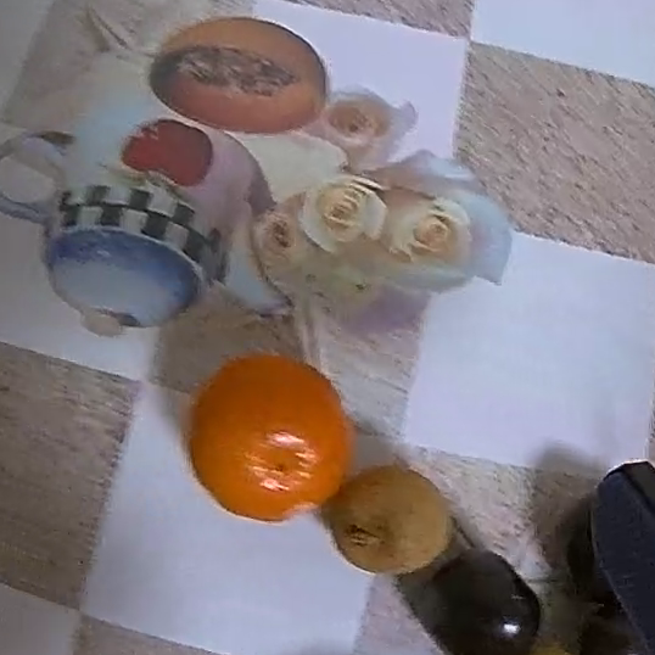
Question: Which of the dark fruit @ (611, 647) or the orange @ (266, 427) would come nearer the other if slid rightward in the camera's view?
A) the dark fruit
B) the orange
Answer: B)

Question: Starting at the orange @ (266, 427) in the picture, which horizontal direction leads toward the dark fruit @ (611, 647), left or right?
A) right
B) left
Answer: A)

